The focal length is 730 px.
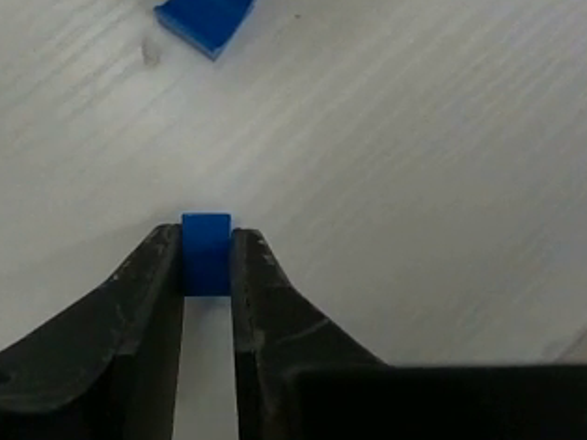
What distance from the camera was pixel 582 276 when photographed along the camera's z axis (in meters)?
0.163

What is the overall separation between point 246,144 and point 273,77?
16 mm

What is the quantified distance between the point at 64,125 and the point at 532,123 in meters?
0.103

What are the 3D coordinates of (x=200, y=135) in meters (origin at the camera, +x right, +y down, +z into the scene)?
(-0.020, -0.019, 0.157)

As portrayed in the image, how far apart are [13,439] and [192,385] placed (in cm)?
11.3

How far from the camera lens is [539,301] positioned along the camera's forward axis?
0.533 feet

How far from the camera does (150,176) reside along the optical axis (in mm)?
156

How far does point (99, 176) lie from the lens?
15.5 cm

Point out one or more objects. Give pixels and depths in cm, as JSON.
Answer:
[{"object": "tiny dark-blue lego", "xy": [207, 254], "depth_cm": 14.6}]

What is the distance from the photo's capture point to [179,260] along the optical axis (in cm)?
13.9

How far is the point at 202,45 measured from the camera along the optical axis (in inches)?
5.86

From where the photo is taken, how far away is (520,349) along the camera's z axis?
162 millimetres

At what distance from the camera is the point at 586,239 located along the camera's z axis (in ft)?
0.537

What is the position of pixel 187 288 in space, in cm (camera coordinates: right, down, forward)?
(-2.1, 1.3, 14.7)

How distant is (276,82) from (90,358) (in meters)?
0.091
